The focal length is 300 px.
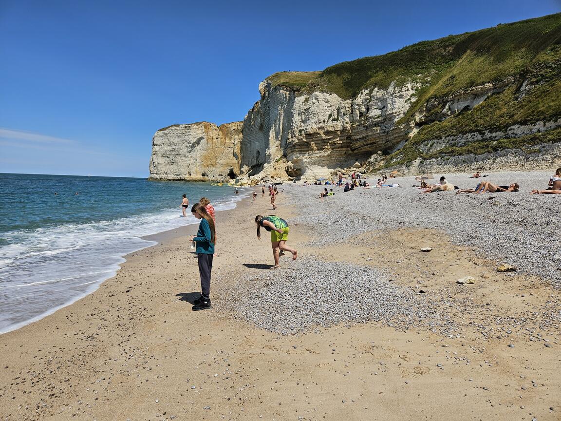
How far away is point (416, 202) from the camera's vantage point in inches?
534

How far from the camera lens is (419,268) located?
6.06 meters

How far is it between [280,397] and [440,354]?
6.43 feet

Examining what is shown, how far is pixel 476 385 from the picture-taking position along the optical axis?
2.97 metres

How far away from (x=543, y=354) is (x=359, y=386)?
6.92 feet

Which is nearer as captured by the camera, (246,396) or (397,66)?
(246,396)

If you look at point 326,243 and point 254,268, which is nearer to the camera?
point 254,268

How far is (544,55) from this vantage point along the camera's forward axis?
29.0m

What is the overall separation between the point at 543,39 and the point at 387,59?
23.8 m

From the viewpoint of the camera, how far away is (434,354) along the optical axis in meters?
3.50

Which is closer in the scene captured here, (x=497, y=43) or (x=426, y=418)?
(x=426, y=418)

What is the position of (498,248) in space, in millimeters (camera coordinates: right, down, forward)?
(4631, 800, 6270)

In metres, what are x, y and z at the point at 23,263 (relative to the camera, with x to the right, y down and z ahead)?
(-7.52, 1.55, 8.66)

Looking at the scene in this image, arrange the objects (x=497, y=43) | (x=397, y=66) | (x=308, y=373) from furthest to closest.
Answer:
1. (x=397, y=66)
2. (x=497, y=43)
3. (x=308, y=373)

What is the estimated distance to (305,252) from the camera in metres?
8.20

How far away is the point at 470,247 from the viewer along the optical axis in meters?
6.60

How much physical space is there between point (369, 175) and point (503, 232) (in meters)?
33.7

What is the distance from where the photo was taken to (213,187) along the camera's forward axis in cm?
6103

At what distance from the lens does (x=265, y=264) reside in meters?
7.39

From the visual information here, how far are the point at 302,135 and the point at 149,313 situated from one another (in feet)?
161

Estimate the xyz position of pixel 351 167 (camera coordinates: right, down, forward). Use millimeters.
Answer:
(12169, -7402, 50781)

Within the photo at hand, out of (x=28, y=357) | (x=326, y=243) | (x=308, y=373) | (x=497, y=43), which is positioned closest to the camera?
(x=308, y=373)

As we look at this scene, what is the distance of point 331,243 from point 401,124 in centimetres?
3884
